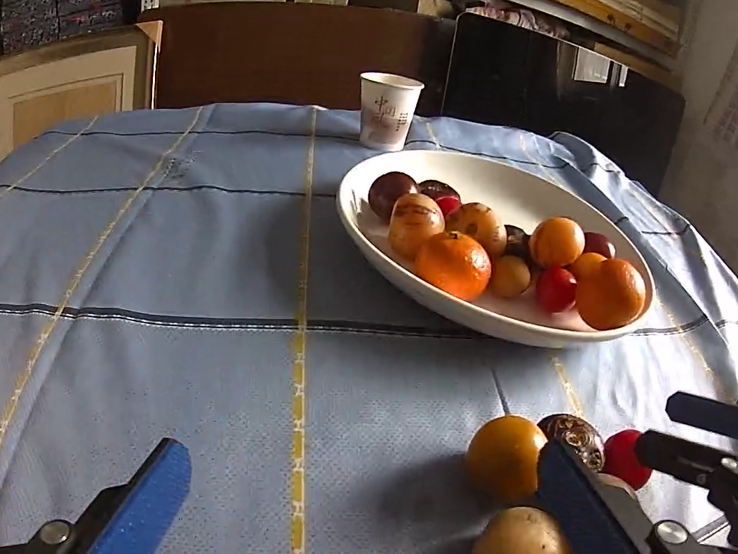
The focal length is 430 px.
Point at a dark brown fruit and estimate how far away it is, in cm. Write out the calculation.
Location: (394, 185)
Edges: (372, 210), (407, 174)
Apparent span = sqrt((407 - 372)^2 + (210 - 174)^2) = 50 px
True span: about 3.8 cm
Distance from the camera = focal length * true span / apparent span = 430 * 3.8 / 50 = 32.7 cm
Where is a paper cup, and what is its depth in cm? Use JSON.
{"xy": [390, 96], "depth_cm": 41.9}
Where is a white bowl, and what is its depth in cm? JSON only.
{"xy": [521, 197], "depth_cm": 39.1}
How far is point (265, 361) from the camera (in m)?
0.218
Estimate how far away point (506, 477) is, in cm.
16.0
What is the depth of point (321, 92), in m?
1.144
